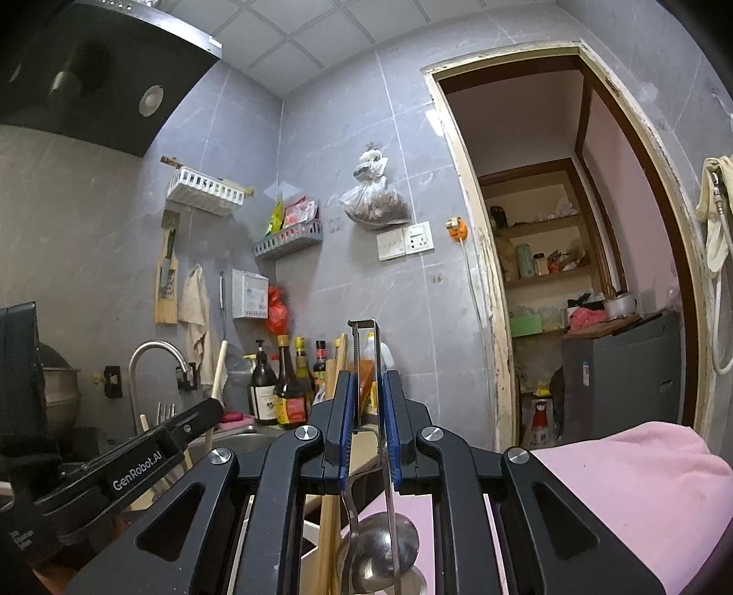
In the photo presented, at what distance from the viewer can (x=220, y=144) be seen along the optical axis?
0.890m

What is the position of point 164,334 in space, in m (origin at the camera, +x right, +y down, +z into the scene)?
(-0.567, 0.099, 0.639)

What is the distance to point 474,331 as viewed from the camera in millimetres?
702

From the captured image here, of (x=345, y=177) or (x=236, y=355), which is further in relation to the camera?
(x=345, y=177)

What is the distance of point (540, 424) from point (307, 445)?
1.717 metres

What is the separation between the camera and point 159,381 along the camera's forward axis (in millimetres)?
600

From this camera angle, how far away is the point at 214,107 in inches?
33.73

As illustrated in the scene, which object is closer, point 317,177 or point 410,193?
point 410,193

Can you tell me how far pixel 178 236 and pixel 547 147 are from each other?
2.386 meters

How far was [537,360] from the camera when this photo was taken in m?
1.665

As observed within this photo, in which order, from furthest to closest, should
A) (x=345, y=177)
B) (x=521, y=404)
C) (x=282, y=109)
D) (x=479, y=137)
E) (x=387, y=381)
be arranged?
(x=479, y=137) > (x=521, y=404) > (x=282, y=109) > (x=345, y=177) > (x=387, y=381)

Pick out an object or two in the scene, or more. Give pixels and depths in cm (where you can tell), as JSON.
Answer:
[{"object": "steel ladle", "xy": [380, 545], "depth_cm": 9.1}, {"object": "thin metal-handled utensil", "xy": [377, 366]}]

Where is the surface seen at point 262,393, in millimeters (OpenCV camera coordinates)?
(-306, 283, 758)

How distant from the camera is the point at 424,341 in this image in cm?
76.5

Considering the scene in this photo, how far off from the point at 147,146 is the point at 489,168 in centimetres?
214.4

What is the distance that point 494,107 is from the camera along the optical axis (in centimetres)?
139.0

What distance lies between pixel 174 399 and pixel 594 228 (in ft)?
7.899

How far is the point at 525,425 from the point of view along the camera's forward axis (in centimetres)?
143.0
